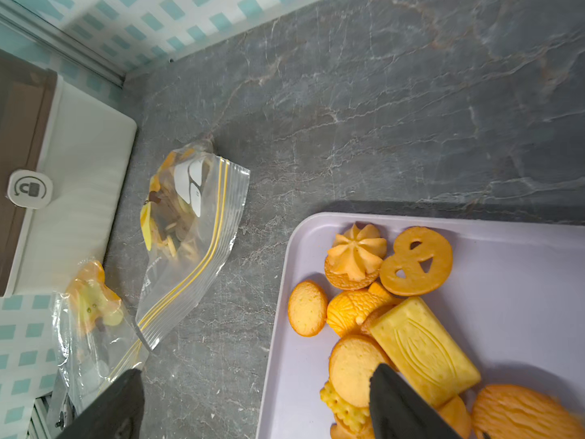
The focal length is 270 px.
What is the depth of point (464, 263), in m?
0.175
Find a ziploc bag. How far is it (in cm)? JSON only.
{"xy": [101, 348], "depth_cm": 47.6}
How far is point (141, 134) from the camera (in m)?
0.505
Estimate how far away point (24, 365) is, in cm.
61.1
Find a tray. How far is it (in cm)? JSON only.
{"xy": [538, 304], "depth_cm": 15.2}
